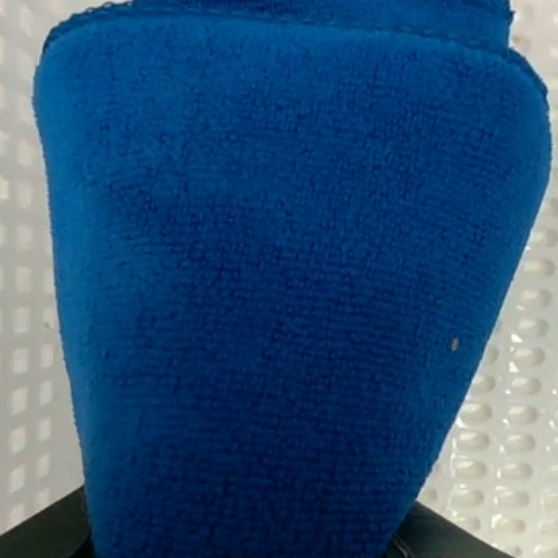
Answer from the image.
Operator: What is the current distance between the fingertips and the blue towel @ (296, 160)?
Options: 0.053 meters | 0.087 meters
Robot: 0.087 meters
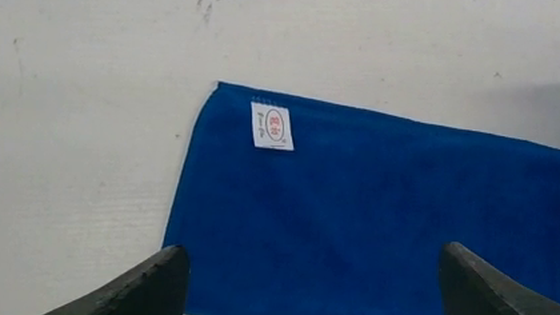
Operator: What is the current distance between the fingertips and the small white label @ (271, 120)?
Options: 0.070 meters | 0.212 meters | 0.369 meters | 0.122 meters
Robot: 0.212 meters
